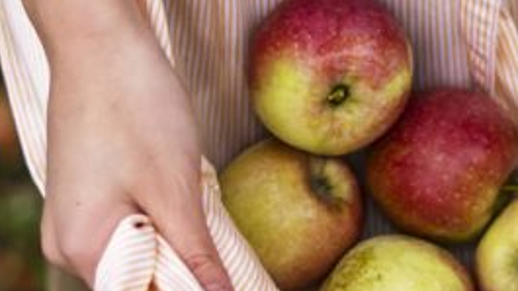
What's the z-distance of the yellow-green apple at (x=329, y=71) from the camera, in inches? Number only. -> 32.8
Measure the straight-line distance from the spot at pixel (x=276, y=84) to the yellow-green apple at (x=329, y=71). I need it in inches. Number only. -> 1.6
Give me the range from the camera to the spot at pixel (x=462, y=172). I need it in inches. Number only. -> 34.8
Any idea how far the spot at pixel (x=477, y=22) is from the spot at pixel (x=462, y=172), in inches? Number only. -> 2.7
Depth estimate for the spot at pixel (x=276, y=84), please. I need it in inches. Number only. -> 34.2
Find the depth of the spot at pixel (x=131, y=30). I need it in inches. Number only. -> 31.3
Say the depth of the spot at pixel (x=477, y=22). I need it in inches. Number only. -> 33.7
